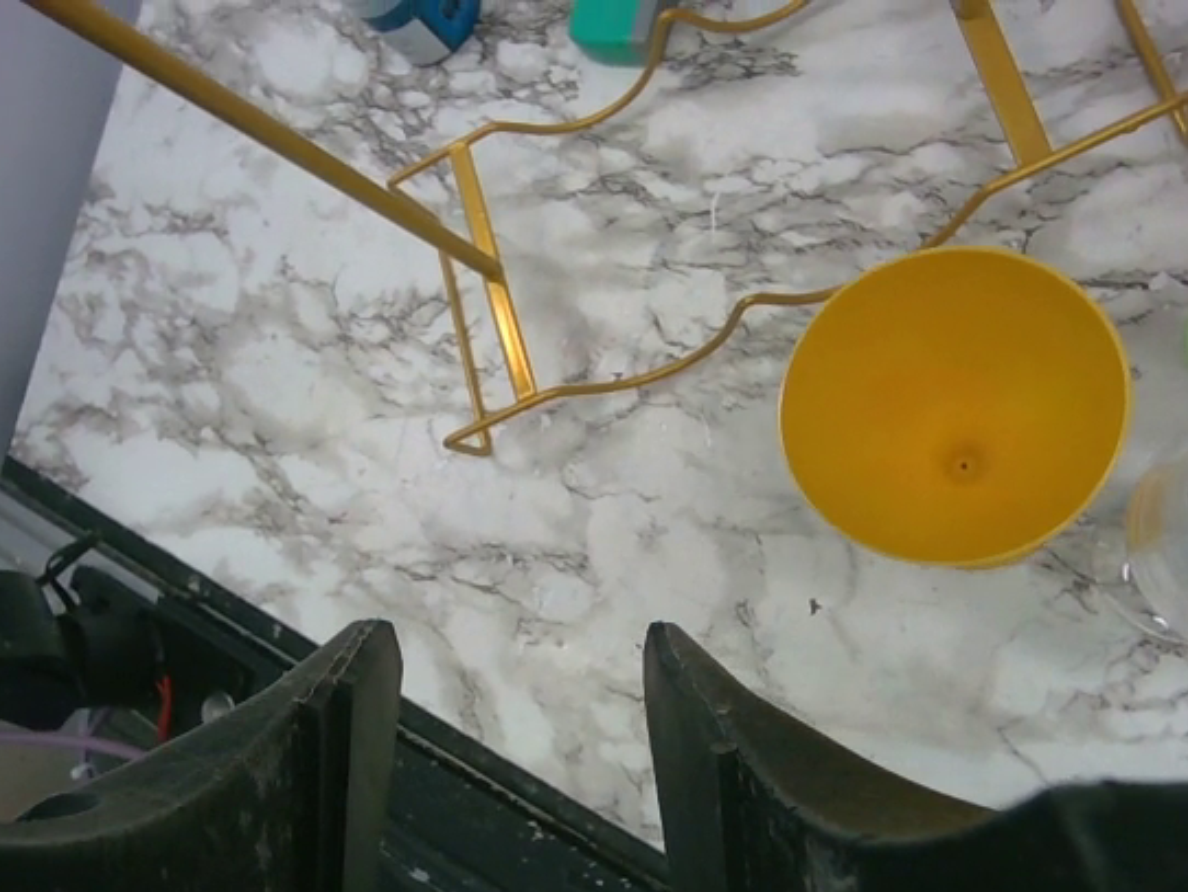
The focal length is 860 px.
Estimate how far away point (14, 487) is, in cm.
70.8
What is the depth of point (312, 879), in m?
0.098
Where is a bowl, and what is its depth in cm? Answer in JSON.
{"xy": [954, 404], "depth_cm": 29.5}
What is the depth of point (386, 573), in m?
0.509
